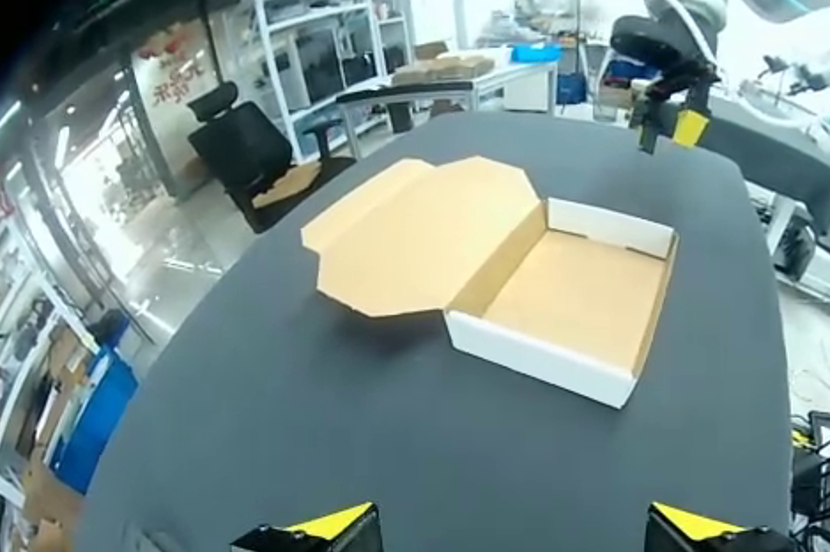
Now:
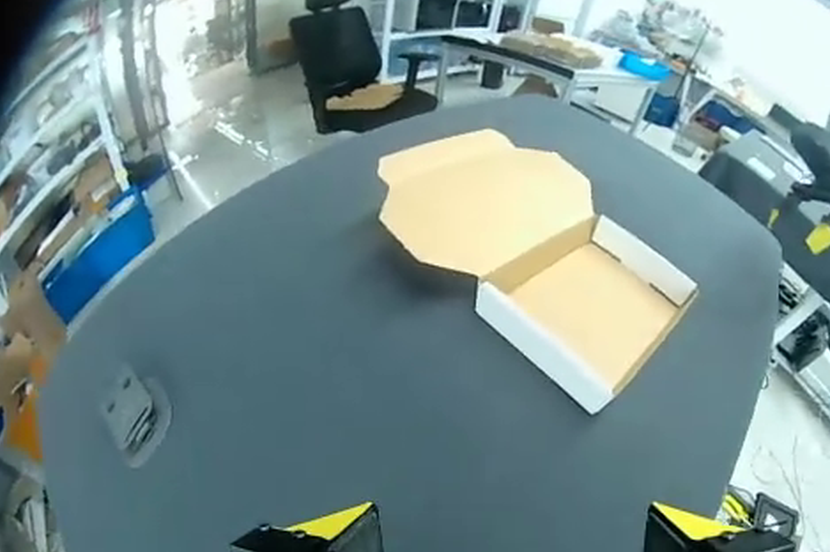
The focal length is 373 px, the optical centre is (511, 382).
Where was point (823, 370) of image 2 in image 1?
[822, 269]
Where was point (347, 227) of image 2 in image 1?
[296, 311]
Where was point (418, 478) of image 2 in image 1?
[454, 549]
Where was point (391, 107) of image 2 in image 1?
[315, 183]
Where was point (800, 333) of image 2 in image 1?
[786, 243]
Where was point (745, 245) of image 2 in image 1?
[700, 174]
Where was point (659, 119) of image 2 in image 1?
[571, 98]
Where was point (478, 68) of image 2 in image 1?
[385, 116]
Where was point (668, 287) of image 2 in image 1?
[645, 243]
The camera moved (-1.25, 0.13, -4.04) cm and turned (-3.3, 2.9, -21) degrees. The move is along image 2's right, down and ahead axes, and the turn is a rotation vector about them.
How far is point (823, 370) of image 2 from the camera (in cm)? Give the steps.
In image 1: (822, 269)
Lens distortion: too large to triangulate
Depth by eye ≈ 128.0 cm
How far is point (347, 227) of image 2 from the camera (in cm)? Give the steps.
In image 1: (296, 311)
Lens distortion: too large to triangulate
Depth by eye ≈ 36.9 cm
